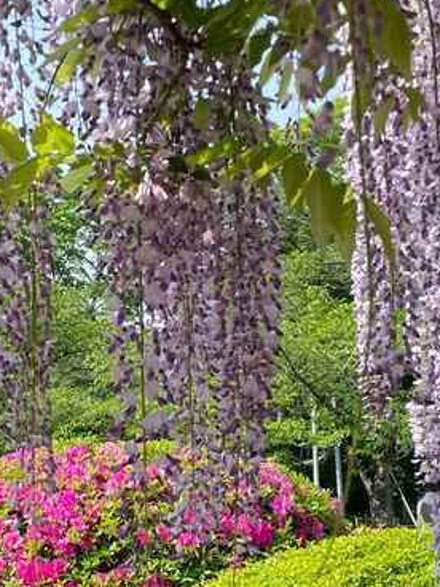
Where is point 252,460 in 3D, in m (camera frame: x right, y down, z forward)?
(0.07, 0.33, 2.12)

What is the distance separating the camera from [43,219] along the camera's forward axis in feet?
7.55

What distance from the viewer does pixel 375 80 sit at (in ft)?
5.21

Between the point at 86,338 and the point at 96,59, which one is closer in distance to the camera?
the point at 96,59

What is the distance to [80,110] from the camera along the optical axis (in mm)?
2059

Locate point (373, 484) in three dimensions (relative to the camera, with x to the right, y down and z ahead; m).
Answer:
(2.39, 2.96, 16.53)

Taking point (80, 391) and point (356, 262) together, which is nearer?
point (356, 262)

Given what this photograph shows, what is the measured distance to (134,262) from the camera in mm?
1899

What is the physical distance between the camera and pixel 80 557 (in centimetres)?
482

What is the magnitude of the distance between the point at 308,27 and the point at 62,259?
11.5 meters

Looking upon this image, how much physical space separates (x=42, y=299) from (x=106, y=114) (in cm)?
48

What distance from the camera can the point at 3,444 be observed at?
3516mm

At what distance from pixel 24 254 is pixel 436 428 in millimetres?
988

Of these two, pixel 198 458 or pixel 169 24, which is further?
pixel 198 458

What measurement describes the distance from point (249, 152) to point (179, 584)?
3344mm

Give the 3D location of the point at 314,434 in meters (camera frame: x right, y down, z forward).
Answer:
(1.25, 1.87, 14.07)

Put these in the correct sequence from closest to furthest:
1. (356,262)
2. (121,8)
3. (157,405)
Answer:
(121,8) < (157,405) < (356,262)

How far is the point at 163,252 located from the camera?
182cm

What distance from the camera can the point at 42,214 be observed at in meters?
2.32

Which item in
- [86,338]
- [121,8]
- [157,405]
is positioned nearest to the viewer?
[121,8]

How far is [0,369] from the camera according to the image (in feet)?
7.48

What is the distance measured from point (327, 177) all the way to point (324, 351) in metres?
12.4

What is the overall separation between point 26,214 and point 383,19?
1.13m
